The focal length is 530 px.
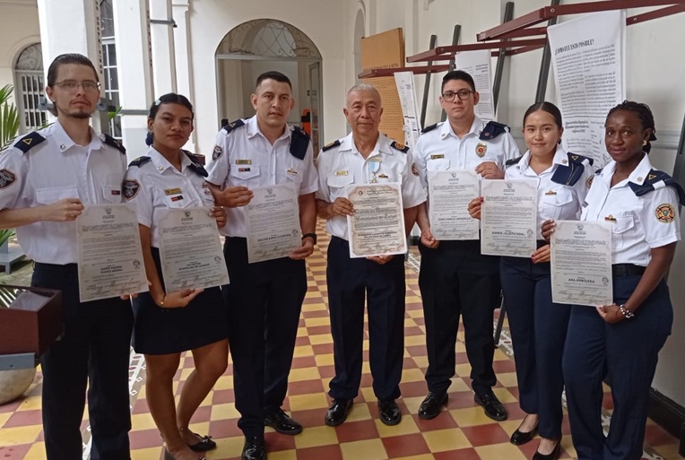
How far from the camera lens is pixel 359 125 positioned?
2.46 metres

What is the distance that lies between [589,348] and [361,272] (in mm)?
1030

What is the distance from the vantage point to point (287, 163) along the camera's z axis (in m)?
2.41

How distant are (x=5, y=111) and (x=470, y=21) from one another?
3.99 m

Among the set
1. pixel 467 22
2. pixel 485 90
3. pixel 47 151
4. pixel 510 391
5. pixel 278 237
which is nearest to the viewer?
pixel 47 151

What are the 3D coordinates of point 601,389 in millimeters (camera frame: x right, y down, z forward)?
(1020, 629, 2104)

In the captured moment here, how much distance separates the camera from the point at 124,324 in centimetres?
203

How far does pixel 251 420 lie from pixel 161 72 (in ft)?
20.9

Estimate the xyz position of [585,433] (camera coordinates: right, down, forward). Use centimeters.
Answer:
(99, 82, 216)

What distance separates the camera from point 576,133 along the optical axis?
2.76m

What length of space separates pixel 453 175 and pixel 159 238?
136 centimetres

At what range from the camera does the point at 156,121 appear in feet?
6.64

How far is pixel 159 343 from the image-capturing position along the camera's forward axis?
6.80ft

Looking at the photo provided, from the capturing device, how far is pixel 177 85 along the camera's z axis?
953cm

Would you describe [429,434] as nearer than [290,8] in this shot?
Yes

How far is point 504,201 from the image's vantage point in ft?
7.69

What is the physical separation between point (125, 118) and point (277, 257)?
4166mm

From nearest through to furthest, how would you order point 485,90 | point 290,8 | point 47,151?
point 47,151 < point 485,90 < point 290,8

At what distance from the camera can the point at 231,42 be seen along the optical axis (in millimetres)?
10076

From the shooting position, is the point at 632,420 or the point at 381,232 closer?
the point at 632,420

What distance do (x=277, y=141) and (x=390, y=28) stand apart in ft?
19.1

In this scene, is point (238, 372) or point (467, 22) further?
point (467, 22)

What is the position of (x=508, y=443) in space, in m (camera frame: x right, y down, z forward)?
(0.80, 1.03, 2.58)
